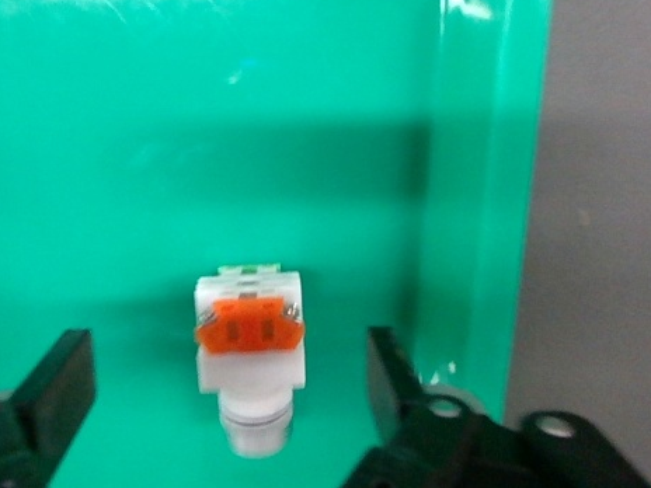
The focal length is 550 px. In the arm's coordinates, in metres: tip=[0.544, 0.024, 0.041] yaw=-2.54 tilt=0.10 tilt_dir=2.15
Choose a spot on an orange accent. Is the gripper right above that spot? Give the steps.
Orange accent: at (250, 326)
Where the gripper would land: (234, 340)
Gap right in the picture ~ 0.006 m
Gap up in the picture ~ 0.005 m
Picture right, in the arm's axes = (cos(yaw), sin(yaw)) = (cos(-2.54), sin(-2.54)) = (-0.824, -0.566)
Picture up, in the arm's axes = (-sin(yaw), cos(yaw)) = (0.566, -0.824)
Move = gap right * picture right + gap up * picture up = 0.006 * (-0.824, -0.566) + 0.005 * (0.566, -0.824) = (-0.002, -0.008) m
Goal = tip + move = (0.544, 0.024) + (-0.002, -0.008) = (0.542, 0.016) m
Distance to move = sqrt((-0.002)**2 + (-0.008)**2) = 0.008 m
Lined up (within 0.02 m)? 0.008 < 0.02, so yes
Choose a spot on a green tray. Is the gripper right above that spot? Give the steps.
Green tray: at (118, 68)
Where the gripper would land: (234, 340)
Gap right in the picture ~ -0.040 m
Gap up in the picture ~ 0.090 m
Picture right, in the arm's axes = (cos(yaw), sin(yaw)) = (cos(-2.54), sin(-2.54)) = (-0.824, -0.566)
Picture up, in the arm's axes = (-sin(yaw), cos(yaw)) = (0.566, -0.824)
Move = gap right * picture right + gap up * picture up = -0.040 * (-0.824, -0.566) + 0.090 * (0.566, -0.824) = (0.084, -0.052) m
Goal = tip + move = (0.544, 0.024) + (0.084, -0.052) = (0.628, -0.028) m
Distance to move = sqrt(0.084**2 + (-0.052)**2) = 0.099 m
Lined up (within 0.02 m)? 0.099 >= 0.02, so no
